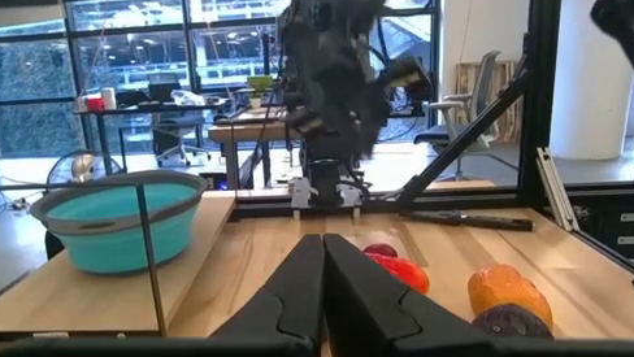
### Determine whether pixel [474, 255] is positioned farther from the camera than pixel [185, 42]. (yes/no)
no

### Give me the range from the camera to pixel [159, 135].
approximately 170.3 inches

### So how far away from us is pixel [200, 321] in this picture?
approximately 17.7 inches

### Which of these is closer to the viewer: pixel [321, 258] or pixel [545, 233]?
pixel [321, 258]

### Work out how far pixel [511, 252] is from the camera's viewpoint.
approximately 23.5 inches

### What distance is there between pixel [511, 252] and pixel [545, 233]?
approximately 4.0 inches

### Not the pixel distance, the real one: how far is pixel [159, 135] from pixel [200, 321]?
approximately 165.9 inches

